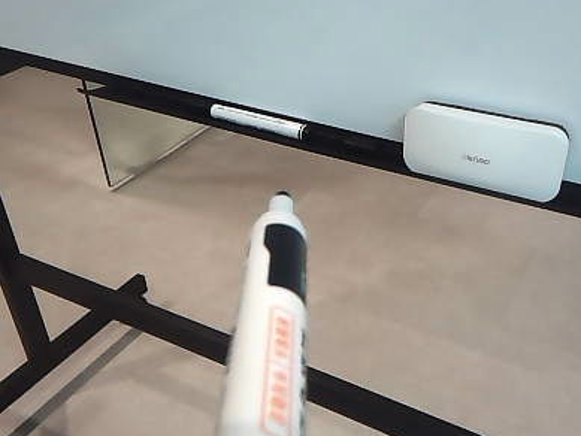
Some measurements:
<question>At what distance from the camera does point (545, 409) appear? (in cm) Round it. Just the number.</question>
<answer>119</answer>
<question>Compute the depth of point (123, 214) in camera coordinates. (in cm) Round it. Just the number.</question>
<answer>185</answer>
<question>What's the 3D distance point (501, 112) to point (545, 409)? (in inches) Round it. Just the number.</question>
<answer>33</answer>
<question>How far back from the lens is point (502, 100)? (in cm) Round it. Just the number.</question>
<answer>53</answer>
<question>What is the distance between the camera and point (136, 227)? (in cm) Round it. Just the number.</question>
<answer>178</answer>
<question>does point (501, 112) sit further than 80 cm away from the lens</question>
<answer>No.</answer>
